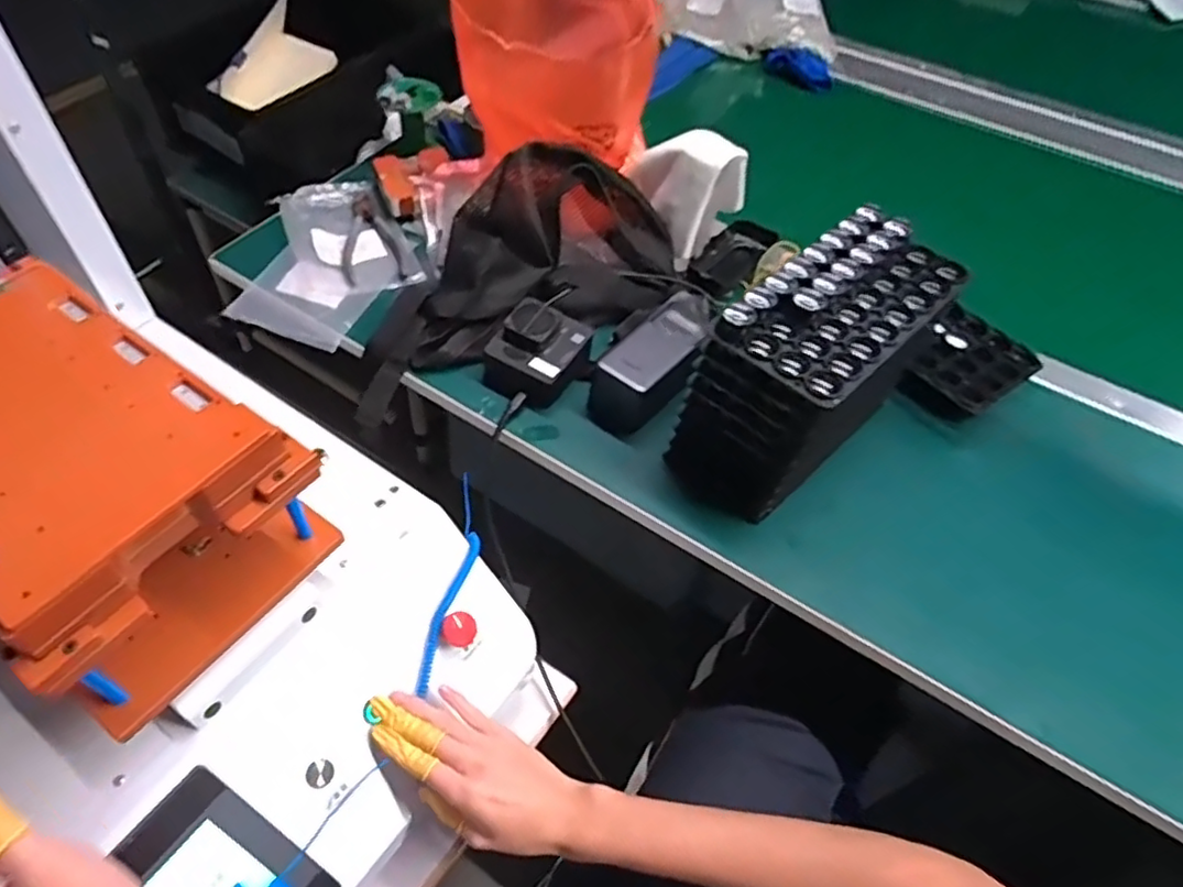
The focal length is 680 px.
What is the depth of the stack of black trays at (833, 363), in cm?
53.0
